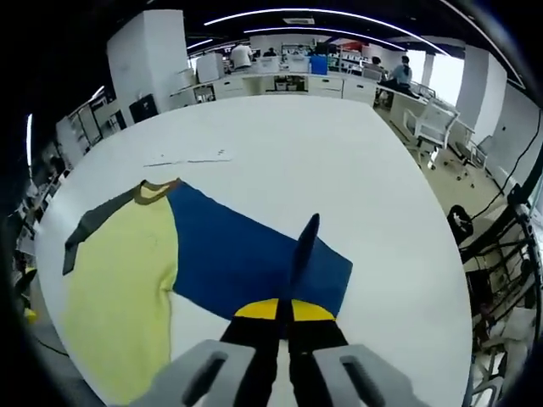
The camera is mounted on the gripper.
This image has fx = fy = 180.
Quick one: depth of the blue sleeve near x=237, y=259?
212 millimetres.

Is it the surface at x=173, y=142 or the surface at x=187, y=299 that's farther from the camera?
The surface at x=173, y=142.

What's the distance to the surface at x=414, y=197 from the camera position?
277 millimetres.

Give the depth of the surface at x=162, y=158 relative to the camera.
404 millimetres.

